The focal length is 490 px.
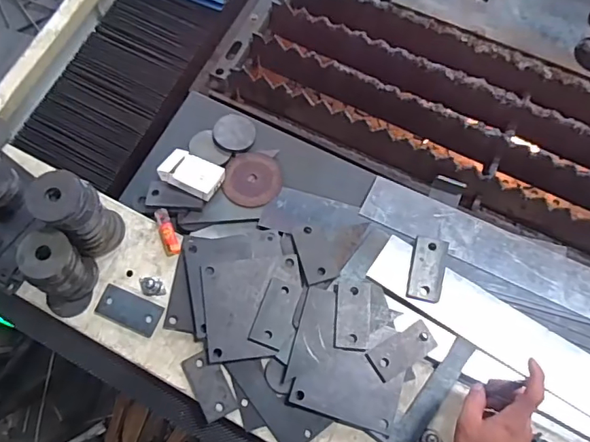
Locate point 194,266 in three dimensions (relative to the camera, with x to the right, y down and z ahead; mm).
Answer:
(-156, 72, 744)

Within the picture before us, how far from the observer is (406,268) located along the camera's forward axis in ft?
2.53

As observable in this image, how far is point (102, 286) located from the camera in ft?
2.49

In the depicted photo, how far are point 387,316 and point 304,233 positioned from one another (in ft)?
0.59

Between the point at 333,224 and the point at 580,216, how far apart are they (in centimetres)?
41.3

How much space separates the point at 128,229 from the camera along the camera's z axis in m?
0.79

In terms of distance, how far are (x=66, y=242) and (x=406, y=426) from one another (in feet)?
1.77

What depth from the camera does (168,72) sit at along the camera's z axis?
911mm

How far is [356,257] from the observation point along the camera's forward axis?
766 mm

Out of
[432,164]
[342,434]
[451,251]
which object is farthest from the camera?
[432,164]

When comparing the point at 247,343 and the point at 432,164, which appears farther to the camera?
the point at 432,164

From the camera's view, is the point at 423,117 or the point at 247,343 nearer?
the point at 247,343

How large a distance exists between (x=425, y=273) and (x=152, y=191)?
46.0 cm

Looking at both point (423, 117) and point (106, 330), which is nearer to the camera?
point (106, 330)

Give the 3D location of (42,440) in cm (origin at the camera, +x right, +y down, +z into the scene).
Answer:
(-76.6, 66.8, 139.9)

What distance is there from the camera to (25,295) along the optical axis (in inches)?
29.59

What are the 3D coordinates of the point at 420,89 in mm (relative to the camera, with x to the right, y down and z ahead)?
(222, -233, 912)

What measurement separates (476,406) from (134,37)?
85.5 centimetres

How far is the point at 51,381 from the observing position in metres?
1.45

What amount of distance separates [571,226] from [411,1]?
49.6 centimetres

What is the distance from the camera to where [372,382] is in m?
0.70

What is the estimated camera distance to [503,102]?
2.972ft

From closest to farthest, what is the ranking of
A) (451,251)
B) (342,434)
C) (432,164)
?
(342,434)
(451,251)
(432,164)
